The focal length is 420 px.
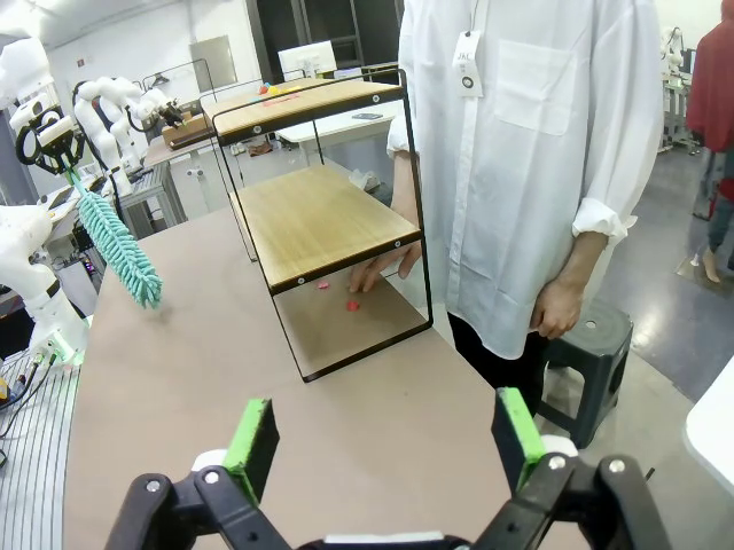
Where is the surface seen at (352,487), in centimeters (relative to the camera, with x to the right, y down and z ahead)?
(-1.6, 21.9, 41.1)

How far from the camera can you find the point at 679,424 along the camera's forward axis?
107.7cm

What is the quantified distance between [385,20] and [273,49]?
7.189ft

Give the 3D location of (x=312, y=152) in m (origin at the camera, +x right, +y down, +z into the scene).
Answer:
(-0.304, -0.734, 2.208)

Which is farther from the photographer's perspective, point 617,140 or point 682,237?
point 682,237

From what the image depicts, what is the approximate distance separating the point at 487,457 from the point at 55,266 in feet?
9.028

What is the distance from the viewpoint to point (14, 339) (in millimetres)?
1789

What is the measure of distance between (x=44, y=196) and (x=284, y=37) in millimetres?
5021

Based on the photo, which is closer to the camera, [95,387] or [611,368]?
[95,387]

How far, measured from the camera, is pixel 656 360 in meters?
1.330

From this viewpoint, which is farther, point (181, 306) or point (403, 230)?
point (181, 306)

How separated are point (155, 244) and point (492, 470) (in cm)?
103.1

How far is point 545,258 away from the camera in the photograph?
1.792 feet

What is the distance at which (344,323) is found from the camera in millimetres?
646

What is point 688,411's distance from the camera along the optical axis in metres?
1.105

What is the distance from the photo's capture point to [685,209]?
2198 mm

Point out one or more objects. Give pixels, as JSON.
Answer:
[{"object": "person", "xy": [523, 173]}, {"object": "white hanging badge", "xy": [467, 62]}]

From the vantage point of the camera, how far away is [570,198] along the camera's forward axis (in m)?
0.487
